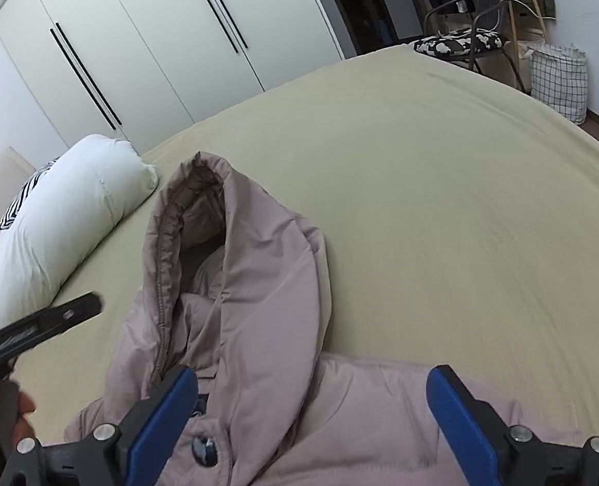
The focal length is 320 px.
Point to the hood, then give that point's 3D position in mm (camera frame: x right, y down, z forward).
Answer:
(227,242), at (-62, -1, 268)

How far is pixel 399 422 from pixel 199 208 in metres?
0.298

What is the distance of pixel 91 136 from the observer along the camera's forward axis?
2.386ft

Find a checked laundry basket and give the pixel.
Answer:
(559, 78)

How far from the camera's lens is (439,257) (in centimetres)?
26.0

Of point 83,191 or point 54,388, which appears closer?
point 54,388

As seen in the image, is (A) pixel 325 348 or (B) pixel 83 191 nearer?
(A) pixel 325 348

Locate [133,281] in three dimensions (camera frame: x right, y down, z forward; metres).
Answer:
(-0.272, 0.056, 0.464)

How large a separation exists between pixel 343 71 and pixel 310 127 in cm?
43.3

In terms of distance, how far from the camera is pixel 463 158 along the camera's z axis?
35.1 cm

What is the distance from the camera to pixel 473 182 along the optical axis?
1.027 feet

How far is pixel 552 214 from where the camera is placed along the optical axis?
23.6 centimetres

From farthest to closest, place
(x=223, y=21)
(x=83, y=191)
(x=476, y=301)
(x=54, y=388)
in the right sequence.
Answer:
1. (x=223, y=21)
2. (x=83, y=191)
3. (x=54, y=388)
4. (x=476, y=301)

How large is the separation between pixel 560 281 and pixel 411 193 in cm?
19.1

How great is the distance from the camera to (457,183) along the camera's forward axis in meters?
0.322

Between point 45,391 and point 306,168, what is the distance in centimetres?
57.6

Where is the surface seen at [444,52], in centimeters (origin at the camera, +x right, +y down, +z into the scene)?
(66.5, -92.4, 118.0)

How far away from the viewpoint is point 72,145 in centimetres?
167.3

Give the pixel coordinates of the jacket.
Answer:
[335,479]

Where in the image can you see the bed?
[463, 181]

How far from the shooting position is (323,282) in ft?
0.841

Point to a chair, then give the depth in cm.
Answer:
(463, 42), 114.0 cm
